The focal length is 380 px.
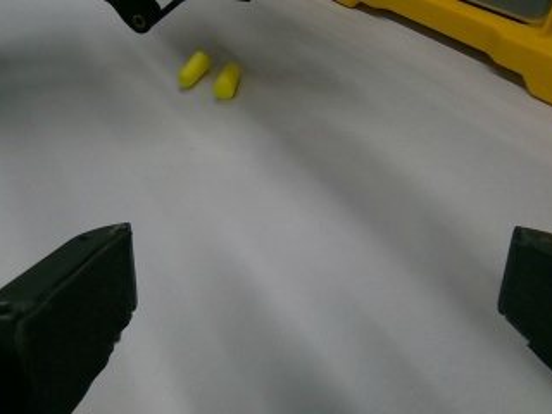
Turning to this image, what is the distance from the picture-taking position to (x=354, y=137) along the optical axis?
7.66 inches

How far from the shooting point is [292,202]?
17.4 cm

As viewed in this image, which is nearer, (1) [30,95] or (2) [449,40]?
(2) [449,40]

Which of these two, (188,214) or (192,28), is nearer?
(188,214)

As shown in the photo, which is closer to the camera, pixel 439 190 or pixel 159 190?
pixel 439 190

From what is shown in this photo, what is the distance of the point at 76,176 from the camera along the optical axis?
205mm

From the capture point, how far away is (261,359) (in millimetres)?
134

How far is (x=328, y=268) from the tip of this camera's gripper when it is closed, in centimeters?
4.5

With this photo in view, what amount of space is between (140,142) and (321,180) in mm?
108

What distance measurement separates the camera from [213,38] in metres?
0.274

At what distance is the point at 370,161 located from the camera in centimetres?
18.3

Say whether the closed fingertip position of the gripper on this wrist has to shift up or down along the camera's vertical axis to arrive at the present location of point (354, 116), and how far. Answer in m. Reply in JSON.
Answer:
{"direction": "up", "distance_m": 0.056}

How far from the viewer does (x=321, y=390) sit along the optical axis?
4.92 inches

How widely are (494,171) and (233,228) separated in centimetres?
12.1

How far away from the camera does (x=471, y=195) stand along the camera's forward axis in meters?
0.163

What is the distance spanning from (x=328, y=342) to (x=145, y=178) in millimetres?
125

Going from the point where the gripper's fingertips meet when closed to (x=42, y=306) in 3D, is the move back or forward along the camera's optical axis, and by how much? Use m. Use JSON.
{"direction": "back", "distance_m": 0.054}

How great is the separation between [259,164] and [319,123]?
0.042 m

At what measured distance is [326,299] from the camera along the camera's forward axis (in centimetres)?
14.4

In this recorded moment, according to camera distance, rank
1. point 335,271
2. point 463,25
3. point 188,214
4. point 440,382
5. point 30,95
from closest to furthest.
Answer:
point 440,382 < point 335,271 < point 188,214 < point 463,25 < point 30,95

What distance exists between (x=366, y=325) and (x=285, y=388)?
0.119 feet

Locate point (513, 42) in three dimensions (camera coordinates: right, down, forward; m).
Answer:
(0.120, -0.084, 0.188)

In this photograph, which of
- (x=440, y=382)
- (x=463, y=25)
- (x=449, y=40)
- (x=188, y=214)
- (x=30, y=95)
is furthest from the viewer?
(x=30, y=95)

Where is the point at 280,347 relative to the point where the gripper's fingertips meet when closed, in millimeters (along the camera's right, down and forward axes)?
(-8, 44, 23)

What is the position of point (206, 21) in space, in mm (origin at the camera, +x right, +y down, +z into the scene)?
(-55, -145, 292)

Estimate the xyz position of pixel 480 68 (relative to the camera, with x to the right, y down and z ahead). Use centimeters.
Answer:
(11.8, -8.0, 21.4)

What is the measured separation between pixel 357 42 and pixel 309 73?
4.4 cm
